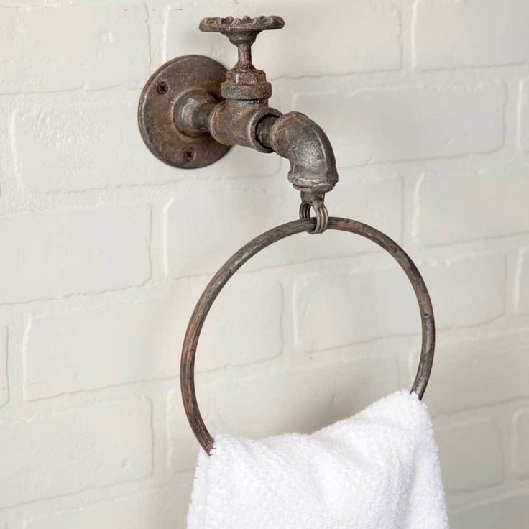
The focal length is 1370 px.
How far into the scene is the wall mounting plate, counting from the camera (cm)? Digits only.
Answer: 93.8
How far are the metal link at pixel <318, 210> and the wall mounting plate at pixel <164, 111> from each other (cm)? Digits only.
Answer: 15.8
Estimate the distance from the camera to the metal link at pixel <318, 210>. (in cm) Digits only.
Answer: 84.1
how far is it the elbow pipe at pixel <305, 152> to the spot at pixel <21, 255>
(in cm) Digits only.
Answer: 21.9
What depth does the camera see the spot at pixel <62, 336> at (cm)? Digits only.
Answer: 94.1
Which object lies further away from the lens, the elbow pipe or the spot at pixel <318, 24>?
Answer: spot at pixel <318, 24>
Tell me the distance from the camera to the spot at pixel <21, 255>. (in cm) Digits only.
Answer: 92.0
